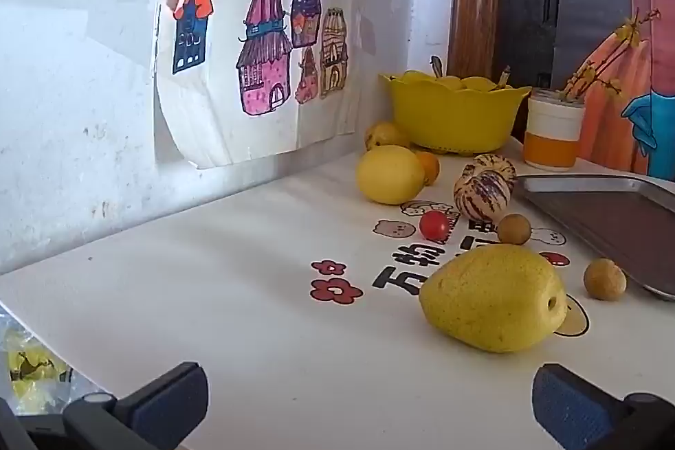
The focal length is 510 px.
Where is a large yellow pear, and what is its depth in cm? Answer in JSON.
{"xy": [501, 299], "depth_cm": 22.6}
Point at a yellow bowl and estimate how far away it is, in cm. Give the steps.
Position in the image: (462, 119)
Edges: (393, 108), (514, 121)
Size in the image = √((514 − 393)² + (121 − 108)²) = 122 px
Physical size ≈ 16.5 cm
Distance = focal length × physical size ÷ size in the image = 510 × 16.5 ÷ 122 = 69.0 cm
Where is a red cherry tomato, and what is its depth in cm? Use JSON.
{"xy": [432, 225], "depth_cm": 38.2}
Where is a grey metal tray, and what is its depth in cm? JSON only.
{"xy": [669, 243], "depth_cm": 42.0}
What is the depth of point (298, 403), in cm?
19.8
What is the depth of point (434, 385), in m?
0.220
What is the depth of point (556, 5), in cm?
88.3
